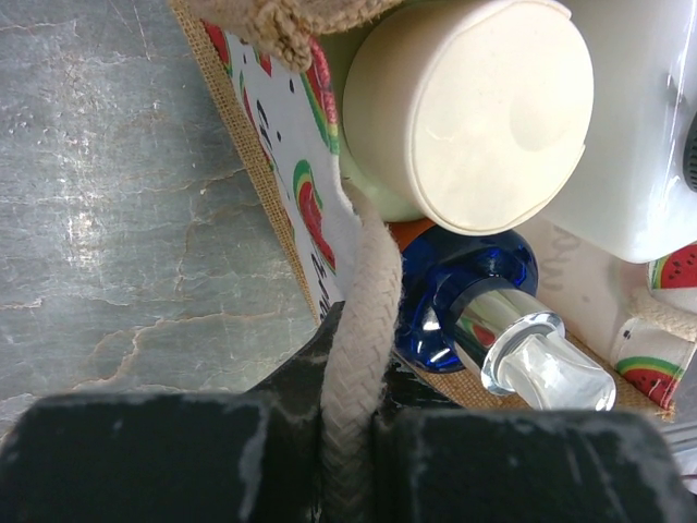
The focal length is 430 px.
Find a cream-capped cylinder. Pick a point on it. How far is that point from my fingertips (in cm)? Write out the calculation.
Where the fingertips would meet: at (348, 315), depth ≈ 14.9 cm
Cream-capped cylinder: at (468, 95), depth ≈ 7.7 cm
Forward = object depth - fingertip depth = 7.7 - 14.9 = -7.2 cm
Right of the fingertips ≈ 2.3 cm
Down from the fingertips ≈ -4.9 cm
Straight-line distance = sqrt(forward^2 + right^2 + down^2) = sqrt((-7.2)^2 + 2.3^2 + (-4.9)^2) = 9.0 cm
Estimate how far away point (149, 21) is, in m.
0.180
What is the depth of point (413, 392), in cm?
7.8
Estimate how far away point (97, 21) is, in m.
0.174
